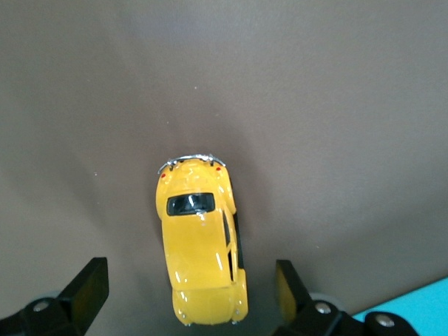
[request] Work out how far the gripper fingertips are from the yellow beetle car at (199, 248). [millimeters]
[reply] 14 mm.
